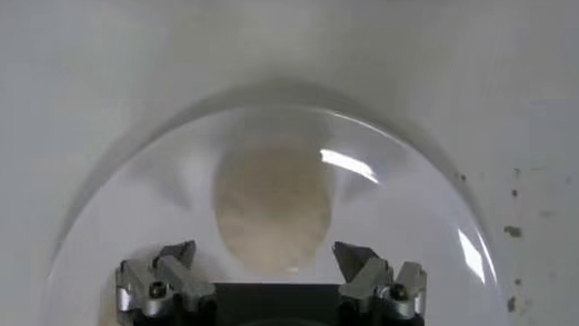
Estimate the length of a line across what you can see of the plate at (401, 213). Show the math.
True span: about 29.1 cm
Edge pixels: (67, 235), (482, 235)
Span in the image = 482 - 67 = 415 px
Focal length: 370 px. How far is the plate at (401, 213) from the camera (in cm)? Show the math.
Distance = focal length * true span / span in the image = 370 * 29.1 / 415 = 25.9 cm
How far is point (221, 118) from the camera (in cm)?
25.3
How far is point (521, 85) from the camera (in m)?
0.277
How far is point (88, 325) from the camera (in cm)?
24.5
